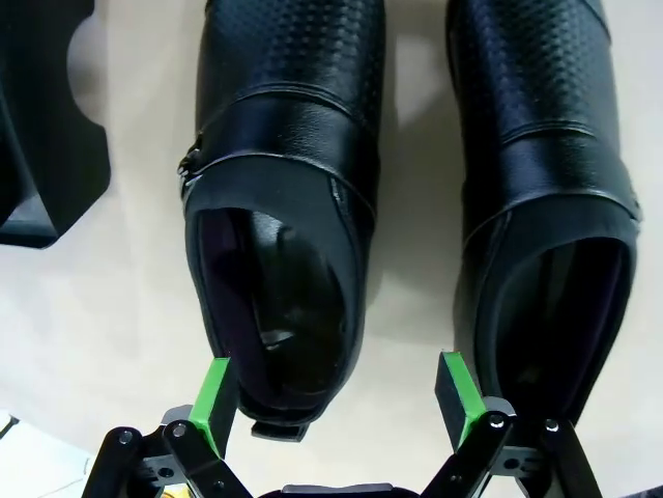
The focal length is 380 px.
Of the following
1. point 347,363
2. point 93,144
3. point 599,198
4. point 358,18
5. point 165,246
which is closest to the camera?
point 599,198

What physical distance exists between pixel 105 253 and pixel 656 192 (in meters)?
0.382

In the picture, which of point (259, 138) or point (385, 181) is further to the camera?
point (385, 181)

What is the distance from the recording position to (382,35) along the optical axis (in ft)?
0.447

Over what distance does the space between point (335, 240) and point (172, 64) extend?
0.513ft

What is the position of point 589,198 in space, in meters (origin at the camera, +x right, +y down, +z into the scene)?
(0.084, -0.019, 0.102)

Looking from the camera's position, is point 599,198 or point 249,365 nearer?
point 599,198

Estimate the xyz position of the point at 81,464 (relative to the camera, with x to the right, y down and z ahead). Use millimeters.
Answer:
(-561, 459, 610)

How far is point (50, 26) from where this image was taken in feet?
0.445

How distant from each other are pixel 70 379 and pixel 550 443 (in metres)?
0.434

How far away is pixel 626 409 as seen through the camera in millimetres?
244

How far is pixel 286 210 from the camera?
0.353ft

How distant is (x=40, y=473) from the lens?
0.585 metres

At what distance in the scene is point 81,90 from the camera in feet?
0.631

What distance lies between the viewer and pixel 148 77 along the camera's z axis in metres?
0.187

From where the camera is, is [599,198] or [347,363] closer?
[599,198]

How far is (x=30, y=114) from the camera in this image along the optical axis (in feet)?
0.461

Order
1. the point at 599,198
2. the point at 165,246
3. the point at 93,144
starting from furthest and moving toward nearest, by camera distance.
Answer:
the point at 165,246 > the point at 93,144 > the point at 599,198

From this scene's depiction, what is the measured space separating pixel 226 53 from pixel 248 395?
149 millimetres

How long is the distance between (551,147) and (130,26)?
0.231 metres

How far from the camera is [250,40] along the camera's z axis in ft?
0.406

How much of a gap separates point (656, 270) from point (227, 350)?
0.273 metres

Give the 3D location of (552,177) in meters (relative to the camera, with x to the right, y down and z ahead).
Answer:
(0.072, -0.026, 0.108)
